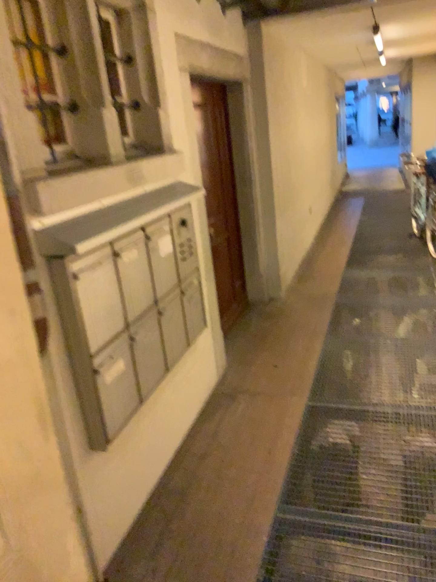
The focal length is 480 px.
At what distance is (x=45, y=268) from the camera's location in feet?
5.24

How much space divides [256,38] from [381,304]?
2695 mm

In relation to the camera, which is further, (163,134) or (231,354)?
(231,354)

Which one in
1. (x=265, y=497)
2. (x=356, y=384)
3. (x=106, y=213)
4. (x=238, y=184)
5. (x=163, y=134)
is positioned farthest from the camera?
(x=238, y=184)

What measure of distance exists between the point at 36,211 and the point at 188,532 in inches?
62.5

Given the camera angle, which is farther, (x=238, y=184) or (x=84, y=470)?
(x=238, y=184)

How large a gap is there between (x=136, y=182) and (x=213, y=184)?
1.86 m

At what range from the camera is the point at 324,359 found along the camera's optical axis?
368cm

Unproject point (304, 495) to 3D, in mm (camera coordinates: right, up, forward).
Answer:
(433, -1044, 2393)

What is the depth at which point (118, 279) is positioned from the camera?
2041 millimetres

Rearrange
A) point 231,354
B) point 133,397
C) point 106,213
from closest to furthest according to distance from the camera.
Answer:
point 106,213 → point 133,397 → point 231,354

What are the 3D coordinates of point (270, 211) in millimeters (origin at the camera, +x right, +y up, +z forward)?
(518, 711, 4699)

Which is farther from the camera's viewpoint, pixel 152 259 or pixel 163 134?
pixel 163 134

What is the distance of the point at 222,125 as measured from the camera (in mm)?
4219

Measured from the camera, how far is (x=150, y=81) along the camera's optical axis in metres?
2.61

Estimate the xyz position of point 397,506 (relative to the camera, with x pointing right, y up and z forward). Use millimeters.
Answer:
(844, -1039, 2260)

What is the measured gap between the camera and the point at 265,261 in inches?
188

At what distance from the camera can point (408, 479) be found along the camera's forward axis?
2.40 m

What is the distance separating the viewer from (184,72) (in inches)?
117

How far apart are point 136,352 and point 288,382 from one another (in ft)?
5.10

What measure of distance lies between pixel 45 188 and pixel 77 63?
2.44 ft

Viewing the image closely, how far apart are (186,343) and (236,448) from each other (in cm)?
67

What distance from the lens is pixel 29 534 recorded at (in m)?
1.47
